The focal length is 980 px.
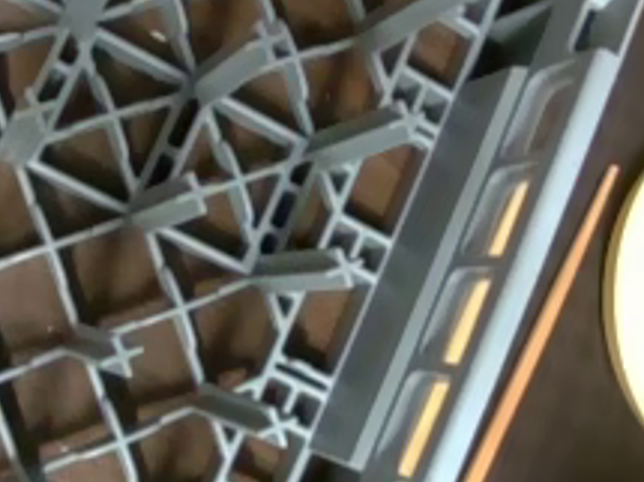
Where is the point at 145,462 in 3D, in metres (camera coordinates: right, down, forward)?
(-0.068, 0.084, 0.362)

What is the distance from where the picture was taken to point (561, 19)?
38.0cm

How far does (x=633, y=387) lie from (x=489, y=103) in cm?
14.5

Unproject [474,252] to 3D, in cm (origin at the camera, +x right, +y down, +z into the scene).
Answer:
(5.3, 0.5, 35.8)

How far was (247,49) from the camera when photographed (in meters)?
0.361

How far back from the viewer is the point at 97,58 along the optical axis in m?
0.367

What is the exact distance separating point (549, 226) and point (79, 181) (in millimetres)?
169

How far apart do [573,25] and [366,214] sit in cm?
10.5

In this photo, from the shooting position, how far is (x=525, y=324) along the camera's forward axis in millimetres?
433

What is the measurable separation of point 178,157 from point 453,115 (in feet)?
0.386

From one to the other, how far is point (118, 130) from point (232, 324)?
0.087 metres

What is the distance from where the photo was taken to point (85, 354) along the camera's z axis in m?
0.342

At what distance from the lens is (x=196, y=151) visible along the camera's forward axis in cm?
37.6

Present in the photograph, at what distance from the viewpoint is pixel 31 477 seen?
34.0cm

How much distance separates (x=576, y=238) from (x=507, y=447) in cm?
9.7

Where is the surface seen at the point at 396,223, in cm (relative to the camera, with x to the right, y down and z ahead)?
(2.9, -0.7, 40.6)

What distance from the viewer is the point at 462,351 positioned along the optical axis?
0.330 m

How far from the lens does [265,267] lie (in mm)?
376
